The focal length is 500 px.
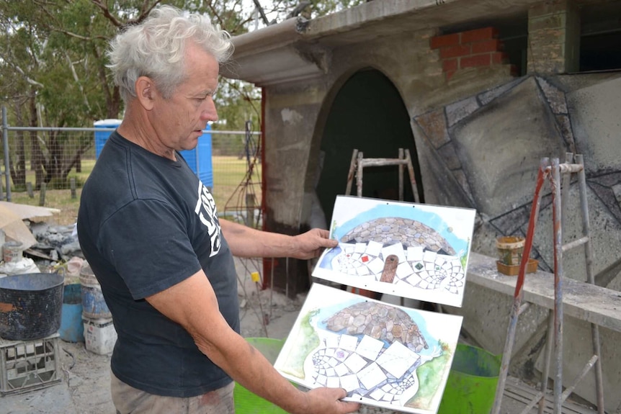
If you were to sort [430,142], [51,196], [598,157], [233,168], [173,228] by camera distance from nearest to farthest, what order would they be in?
[173,228], [598,157], [430,142], [51,196], [233,168]

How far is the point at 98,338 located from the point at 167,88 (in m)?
3.90

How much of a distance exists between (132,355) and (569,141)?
9.55ft

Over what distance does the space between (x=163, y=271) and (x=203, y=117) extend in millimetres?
524

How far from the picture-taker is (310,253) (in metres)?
2.55

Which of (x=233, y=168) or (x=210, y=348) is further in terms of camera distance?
(x=233, y=168)

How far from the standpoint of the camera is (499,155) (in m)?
3.57

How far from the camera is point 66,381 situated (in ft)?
13.6

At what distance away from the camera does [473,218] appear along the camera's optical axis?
2377 mm

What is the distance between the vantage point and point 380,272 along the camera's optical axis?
7.79 ft

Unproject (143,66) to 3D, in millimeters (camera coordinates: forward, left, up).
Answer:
(1458, 489, 412)

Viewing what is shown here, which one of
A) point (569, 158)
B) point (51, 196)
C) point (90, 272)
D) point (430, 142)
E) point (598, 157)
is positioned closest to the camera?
point (569, 158)

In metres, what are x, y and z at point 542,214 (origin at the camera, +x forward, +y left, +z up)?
(3.44, -1.60, -0.05)

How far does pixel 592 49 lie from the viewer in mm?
5379

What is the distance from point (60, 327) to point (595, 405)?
468 cm

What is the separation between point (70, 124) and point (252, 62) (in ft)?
44.9

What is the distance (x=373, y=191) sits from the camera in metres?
6.82

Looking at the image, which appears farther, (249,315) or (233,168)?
(233,168)

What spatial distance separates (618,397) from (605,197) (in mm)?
1253

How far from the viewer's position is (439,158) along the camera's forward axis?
12.9ft

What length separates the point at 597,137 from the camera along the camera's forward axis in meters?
3.12

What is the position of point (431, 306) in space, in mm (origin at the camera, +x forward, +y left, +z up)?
(4352, -1057, -871)

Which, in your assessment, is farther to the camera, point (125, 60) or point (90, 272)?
point (90, 272)
